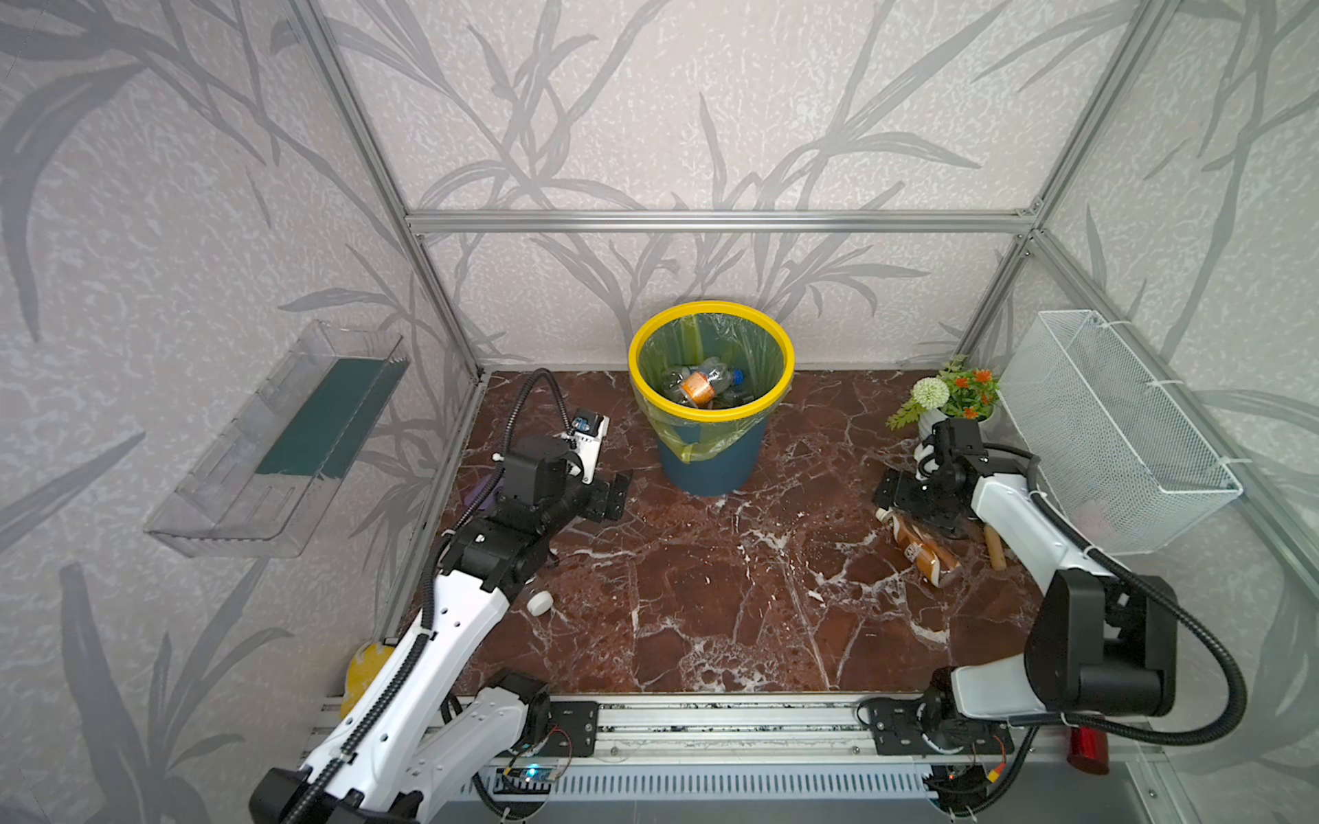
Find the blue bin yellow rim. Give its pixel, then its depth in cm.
(706, 452), 82.5 cm
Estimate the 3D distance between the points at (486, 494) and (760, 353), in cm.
55.4
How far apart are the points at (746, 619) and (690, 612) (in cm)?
9.5
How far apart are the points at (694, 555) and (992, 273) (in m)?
0.867
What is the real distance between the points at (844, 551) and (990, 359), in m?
0.596
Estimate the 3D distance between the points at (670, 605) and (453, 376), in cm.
75.6
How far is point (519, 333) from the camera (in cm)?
120.7
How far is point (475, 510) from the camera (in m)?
0.556
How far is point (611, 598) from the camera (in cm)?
88.2
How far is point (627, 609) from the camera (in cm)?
87.0
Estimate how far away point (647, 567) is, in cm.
92.1
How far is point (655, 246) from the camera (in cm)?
103.9
